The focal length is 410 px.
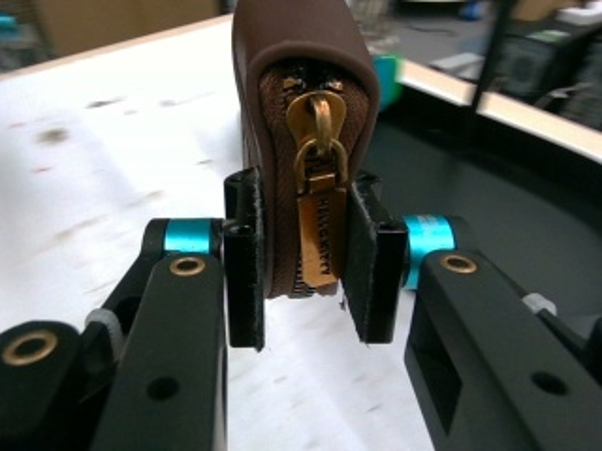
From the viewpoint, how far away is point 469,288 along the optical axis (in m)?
0.072

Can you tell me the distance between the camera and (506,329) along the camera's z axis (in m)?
0.063

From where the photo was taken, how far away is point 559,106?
58.52 inches

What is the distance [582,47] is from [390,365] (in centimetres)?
156.6

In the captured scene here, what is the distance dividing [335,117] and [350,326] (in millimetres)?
149

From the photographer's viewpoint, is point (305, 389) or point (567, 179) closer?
point (305, 389)

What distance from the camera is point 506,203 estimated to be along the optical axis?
0.290 metres

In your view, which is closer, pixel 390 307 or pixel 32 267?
pixel 390 307

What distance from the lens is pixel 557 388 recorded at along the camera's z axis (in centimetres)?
5.5

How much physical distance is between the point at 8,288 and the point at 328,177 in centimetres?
23.3

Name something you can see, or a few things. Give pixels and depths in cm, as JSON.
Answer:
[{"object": "pouch", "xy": [301, 113], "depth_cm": 9.1}]

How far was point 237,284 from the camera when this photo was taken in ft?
0.276

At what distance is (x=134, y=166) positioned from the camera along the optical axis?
0.325 meters

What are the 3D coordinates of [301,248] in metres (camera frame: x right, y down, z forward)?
(0.000, 0.006, 0.103)

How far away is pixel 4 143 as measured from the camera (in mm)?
350

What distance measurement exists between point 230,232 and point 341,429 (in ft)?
0.443

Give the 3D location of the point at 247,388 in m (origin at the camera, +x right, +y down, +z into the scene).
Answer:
(-0.026, 0.077, 0.192)

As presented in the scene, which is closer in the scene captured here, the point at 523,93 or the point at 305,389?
the point at 305,389
